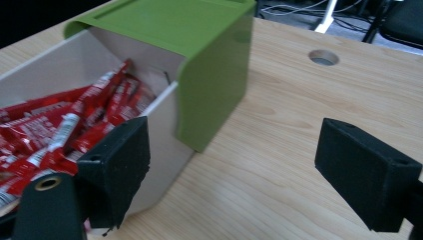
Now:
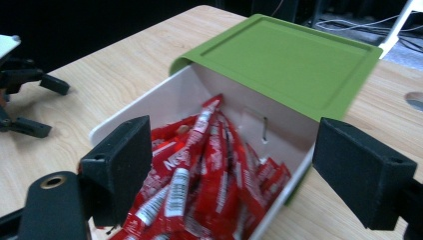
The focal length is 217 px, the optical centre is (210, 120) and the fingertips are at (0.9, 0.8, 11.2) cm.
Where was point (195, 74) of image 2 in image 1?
[96, 40]
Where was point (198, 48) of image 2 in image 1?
[92, 12]
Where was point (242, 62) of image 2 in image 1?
[134, 21]
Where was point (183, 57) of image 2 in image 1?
[75, 20]
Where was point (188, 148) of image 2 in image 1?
[81, 99]
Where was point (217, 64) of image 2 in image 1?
[111, 25]
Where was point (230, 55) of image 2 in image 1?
[125, 17]
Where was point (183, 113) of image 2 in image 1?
[92, 80]
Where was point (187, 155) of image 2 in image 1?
[80, 104]
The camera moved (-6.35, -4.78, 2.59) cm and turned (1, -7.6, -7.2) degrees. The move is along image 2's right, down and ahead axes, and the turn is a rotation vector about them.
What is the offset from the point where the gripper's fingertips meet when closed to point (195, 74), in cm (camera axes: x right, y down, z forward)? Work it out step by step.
In image 1: (96, 40)
Lens distortion: small
Without the rotation = (96, 40) rotated by (-1, 7.6, 7.2) degrees = (141, 37)
Parallax in x = 141 - 195 = -54 px
Pixels from centre = 141 - 210 = -69 px
Depth = (focal length × move right - pixels from centre × move ahead) / parallax = (217 × (-6.35) - (-69) × 2.59) / (-54) = (-1377.95 - (-178.71)) / (-54) = -1199.24 / (-54) = 22.2 cm
Right of the camera = (x - centre x) × depth / focal length = (195 - 210) × 22.2 / 217 = -1.5 cm
Down from the camera = (y - centre y) × depth / focal length = (74 - 120) × 22.2 / 217 = -4.7 cm
From the fingertips = (right, down, depth) - fingertips = (-1.5, -4.7, 22.2) - (0.9, 0.8, 11.2) = (-2.4, -5.5, 11.0) cm
Between the fingers? no
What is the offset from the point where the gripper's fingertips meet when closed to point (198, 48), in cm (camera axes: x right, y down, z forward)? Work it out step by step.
In image 1: (92, 12)
Lens distortion: small
Without the rotation = (92, 12) rotated by (-1, 7.6, 7.2) degrees = (141, 11)
Parallax in x = 141 - 198 = -57 px
Pixels from centre = 141 - 210 = -69 px
Depth = (focal length × move right - pixels from centre × move ahead) / parallax = (217 × (-6.35) - (-69) × 2.59) / (-57) = (-1377.95 - (-178.71)) / (-57) = -1199.24 / (-57) = 21.0 cm
Right of the camera = (x - centre x) × depth / focal length = (198 - 210) × 21.0 / 217 = -1.2 cm
Down from the camera = (y - centre y) × depth / focal length = (48 - 120) × 21.0 / 217 = -7.0 cm
From the fingertips = (right, down, depth) - fingertips = (-1.2, -7.0, 21.0) - (0.9, 0.8, 11.2) = (-2.1, -7.8, 9.8) cm
Between the fingers? no
